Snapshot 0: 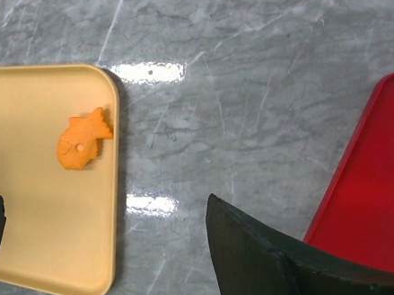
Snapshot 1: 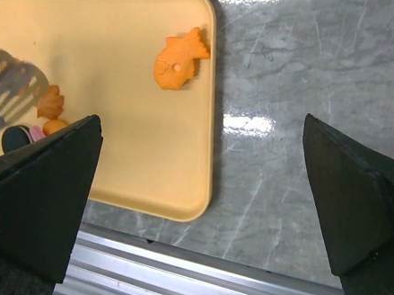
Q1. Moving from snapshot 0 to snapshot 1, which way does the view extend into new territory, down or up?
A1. down

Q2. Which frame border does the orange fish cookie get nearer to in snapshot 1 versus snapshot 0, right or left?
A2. right

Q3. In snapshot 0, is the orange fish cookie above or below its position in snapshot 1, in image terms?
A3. below

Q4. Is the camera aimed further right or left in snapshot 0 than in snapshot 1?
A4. right

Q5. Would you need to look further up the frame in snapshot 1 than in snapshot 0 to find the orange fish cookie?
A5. yes

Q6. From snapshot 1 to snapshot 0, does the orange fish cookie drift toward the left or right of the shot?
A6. left

